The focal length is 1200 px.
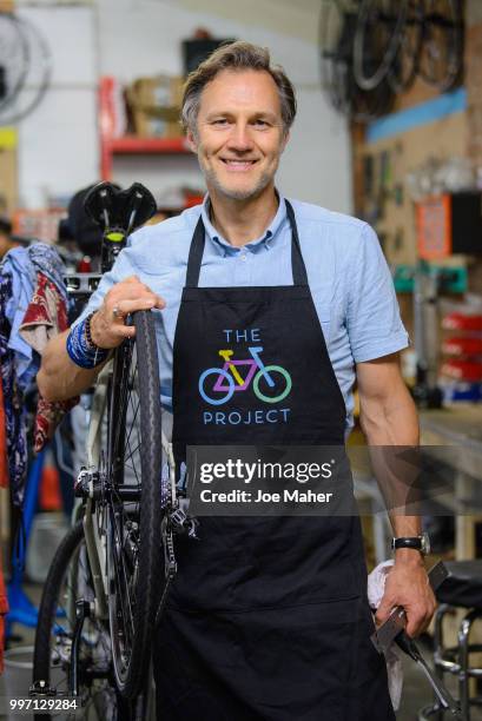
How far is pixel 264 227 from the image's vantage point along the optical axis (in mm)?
2186

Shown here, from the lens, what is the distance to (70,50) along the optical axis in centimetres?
867

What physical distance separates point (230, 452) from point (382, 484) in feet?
1.05

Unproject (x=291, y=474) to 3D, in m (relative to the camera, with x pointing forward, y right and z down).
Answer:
(2.12, 0.09, 0.20)

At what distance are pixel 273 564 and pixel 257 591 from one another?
0.06 meters

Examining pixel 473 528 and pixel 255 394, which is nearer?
pixel 255 394

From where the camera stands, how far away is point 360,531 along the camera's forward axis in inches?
86.1

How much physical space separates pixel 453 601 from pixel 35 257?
56.1 inches

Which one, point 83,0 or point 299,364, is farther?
point 83,0

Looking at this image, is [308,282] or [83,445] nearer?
[308,282]

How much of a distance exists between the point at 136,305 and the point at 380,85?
21.2 feet

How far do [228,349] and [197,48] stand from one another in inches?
271

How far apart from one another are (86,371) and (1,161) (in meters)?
6.71

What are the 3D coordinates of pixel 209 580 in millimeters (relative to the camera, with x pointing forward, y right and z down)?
(2121, -56, 388)

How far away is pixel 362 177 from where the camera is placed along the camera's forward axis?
896cm

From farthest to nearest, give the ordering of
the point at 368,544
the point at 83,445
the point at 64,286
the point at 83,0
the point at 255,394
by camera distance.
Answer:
the point at 83,0, the point at 368,544, the point at 83,445, the point at 64,286, the point at 255,394

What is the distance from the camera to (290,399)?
211cm

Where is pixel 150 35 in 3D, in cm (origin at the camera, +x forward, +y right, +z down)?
(884, -67, -239)

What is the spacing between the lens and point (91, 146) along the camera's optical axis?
8.73 m

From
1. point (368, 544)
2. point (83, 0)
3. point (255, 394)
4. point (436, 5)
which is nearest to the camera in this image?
point (255, 394)

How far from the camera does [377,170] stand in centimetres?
834

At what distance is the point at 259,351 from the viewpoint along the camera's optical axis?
6.91ft

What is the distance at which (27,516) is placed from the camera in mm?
4801
